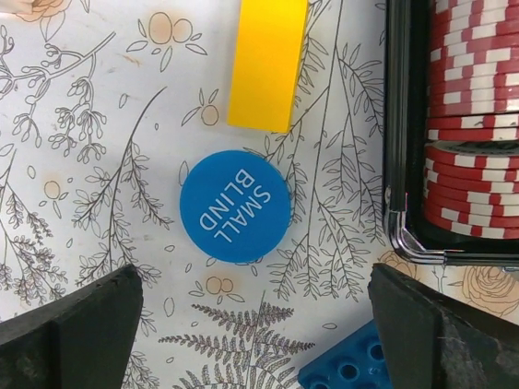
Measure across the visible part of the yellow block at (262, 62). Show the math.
Physical size ≈ 2.5 cm
Edge pixels: (235, 59), (297, 66)
Apparent size = √((297 - 235)² + (66 - 59)²) = 62 px
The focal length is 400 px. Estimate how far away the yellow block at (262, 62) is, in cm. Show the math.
Distance from the camera = focal length × physical size / apparent size = 400 × 2.5 / 62 = 16.1 cm
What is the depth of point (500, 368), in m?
0.070
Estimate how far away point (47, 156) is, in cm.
19.4
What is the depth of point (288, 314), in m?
0.187
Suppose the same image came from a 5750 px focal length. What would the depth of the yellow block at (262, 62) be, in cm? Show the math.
Distance from the camera = focal length × physical size / apparent size = 5750 × 2.5 / 62 = 231.9 cm
